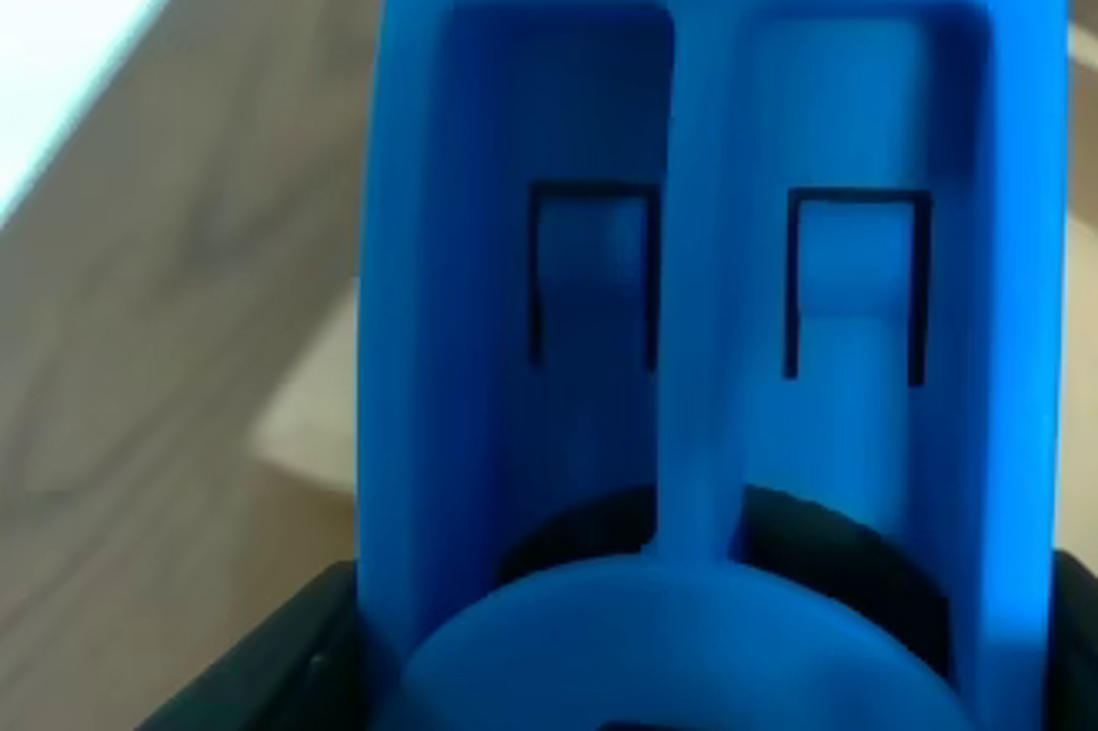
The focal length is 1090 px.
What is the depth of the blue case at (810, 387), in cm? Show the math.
Real span ≈ 5.0 cm
Edges: (362, 387), (1056, 387)
Span in the image = 1056 - 362 = 694 px
Distance from the camera = focal length * real span / span in the image = 1090 * 5.0 / 694 = 7.9 cm
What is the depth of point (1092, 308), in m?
0.271
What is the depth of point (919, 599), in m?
0.084
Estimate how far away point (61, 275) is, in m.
0.411
